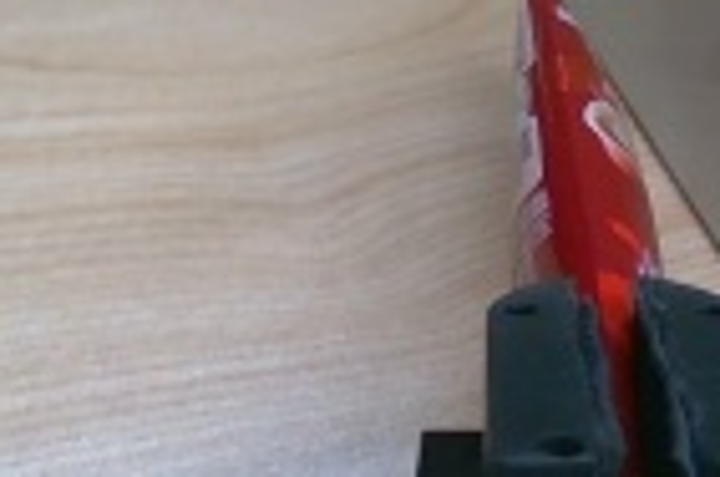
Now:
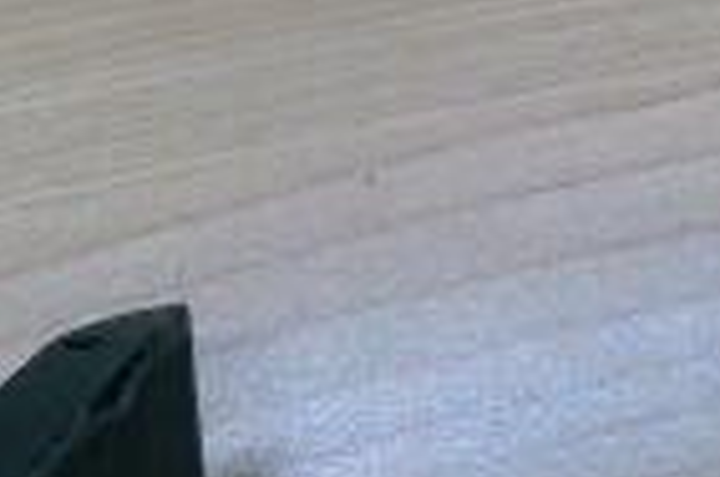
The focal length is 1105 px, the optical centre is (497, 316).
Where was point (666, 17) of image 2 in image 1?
out of view
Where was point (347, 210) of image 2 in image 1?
out of view
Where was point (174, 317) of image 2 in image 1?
on the gripper
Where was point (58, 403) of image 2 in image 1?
on the gripper
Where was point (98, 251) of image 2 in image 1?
out of view
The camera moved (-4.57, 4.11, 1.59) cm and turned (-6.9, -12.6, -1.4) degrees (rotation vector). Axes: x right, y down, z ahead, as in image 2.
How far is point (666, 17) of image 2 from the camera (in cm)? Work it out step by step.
Same point in image 1: out of view, so can't triangulate
Depth ≈ 13.6 cm
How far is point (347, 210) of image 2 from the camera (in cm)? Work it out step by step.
Same point in image 1: out of view, so can't triangulate
Depth ≈ 12.2 cm
